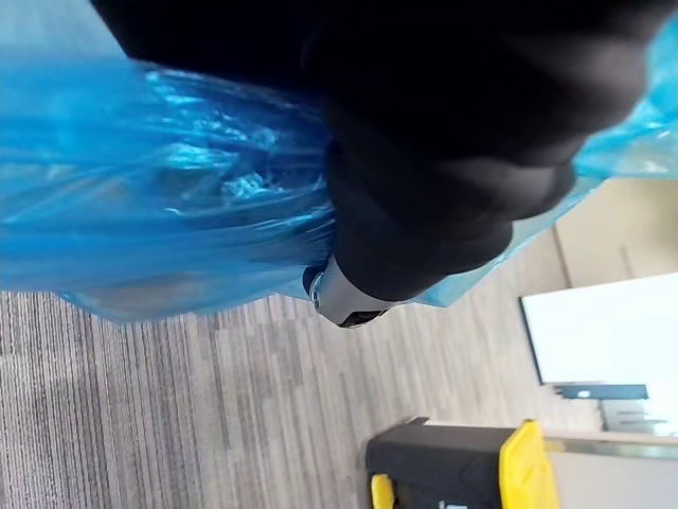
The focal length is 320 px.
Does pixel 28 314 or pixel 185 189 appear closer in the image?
pixel 185 189

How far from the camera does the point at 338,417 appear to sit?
893 mm

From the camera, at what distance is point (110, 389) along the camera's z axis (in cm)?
52.4

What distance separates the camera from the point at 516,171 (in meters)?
0.064

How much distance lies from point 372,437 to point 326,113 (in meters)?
1.083

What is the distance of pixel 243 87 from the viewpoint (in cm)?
8.5

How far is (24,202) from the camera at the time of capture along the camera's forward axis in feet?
0.335

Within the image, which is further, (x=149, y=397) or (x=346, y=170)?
(x=149, y=397)

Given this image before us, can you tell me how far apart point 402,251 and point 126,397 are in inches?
24.85

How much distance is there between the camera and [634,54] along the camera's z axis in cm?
4.6

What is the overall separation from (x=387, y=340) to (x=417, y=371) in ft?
0.784

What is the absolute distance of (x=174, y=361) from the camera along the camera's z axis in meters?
0.603

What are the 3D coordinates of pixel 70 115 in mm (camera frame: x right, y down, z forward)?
(-75, -40, 87)

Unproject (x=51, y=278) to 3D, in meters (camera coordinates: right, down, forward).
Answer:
(-0.159, 0.007, 0.173)

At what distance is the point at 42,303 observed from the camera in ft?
1.575

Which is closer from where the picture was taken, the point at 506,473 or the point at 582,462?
the point at 506,473

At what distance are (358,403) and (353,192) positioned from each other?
981 millimetres
